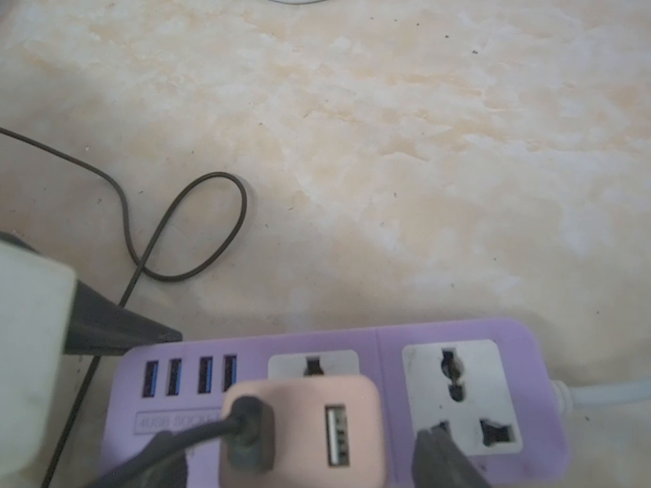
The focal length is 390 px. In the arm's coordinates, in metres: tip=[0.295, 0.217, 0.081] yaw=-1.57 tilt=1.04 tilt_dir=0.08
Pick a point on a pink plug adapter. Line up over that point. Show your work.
Pink plug adapter: at (329, 437)
Spot straight below the gripper: (301, 428)
Offset right in the picture ~ 0.007 m
Offset up in the picture ~ -0.002 m
Picture right, in the arm's axes = (cos(yaw), sin(yaw)) = (cos(-1.57), sin(-1.57)) = (0.001, -1.000)
Picture up, in the arm's axes = (-sin(yaw), cos(yaw)) = (1.000, 0.001)
Move = offset right * picture right + offset up * picture up = 0.007 * (0.001, -1.000) + (-0.002) * (1.000, 0.001) = (-0.002, -0.007) m
New position = tip + move = (0.295, 0.217) + (-0.002, -0.007) = (0.293, 0.210) m
Length of the move = sqrt((-0.002)**2 + (-0.007)**2) = 0.007 m
Already lined up (within 0.02 m)? 0.007 < 0.02, so yes
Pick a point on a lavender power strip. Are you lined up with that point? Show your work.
Lavender power strip: at (159, 398)
Spot straight below the gripper: (301, 428)
Offset right in the picture ~ -0.055 m
Offset up in the picture ~ 0.012 m
Picture right, in the arm's axes = (cos(yaw), sin(yaw)) = (cos(-1.57), sin(-1.57)) = (0.001, -1.000)
Picture up, in the arm's axes = (-sin(yaw), cos(yaw)) = (1.000, 0.001)
Move = offset right * picture right + offset up * picture up = -0.055 * (0.001, -1.000) + 0.012 * (1.000, 0.001) = (0.012, 0.055) m
New position = tip + move = (0.295, 0.217) + (0.012, 0.055) = (0.307, 0.272) m
Length of the move = sqrt(0.012**2 + 0.055**2) = 0.056 m
Lined up (within 0.02 m)? 0.056 >= 0.02, so no
